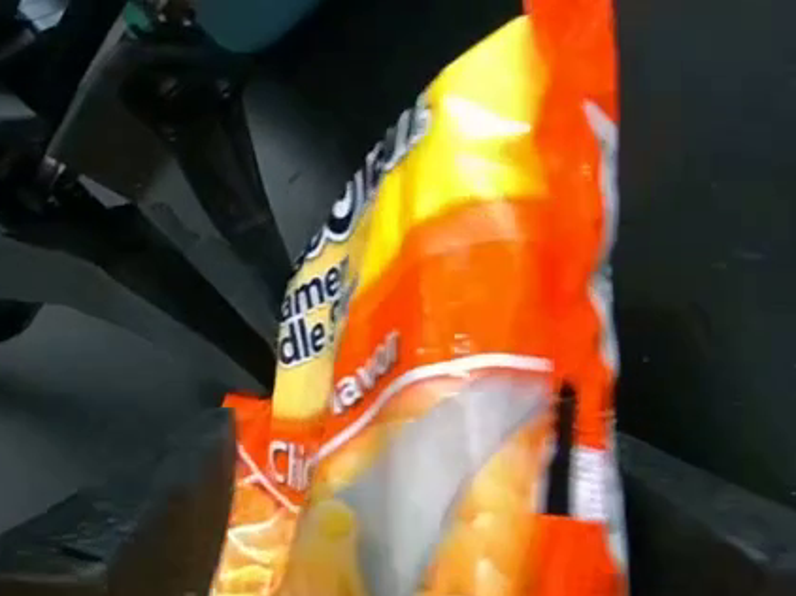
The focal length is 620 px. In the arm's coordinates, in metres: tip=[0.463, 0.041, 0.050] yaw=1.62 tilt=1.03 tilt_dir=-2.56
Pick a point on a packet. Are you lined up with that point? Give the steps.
Packet: pixel (444, 395)
Where the gripper would land if lowered straight down: (407, 444)
Offset right in the image ~ 0.021 m
Offset up in the image ~ -0.003 m
Image right, in the arm's axes = (cos(yaw), sin(yaw)) = (cos(1.62), sin(1.62)) = (-0.049, 0.999)
Image up, in the arm's axes = (-sin(yaw), cos(yaw)) = (-0.999, -0.049)
Move = offset right * image right + offset up * image up = 0.021 * (-0.049, 0.999) + (-0.003) * (-0.999, -0.049) = (0.002, 0.021) m
Target = tip + move = (0.463, 0.041) + (0.002, 0.021) = (0.465, 0.062) m
Distance to move = sqrt(0.002**2 + 0.021**2) = 0.021 m
Lined up (within 0.02 m)? 0.021 >= 0.02, so no
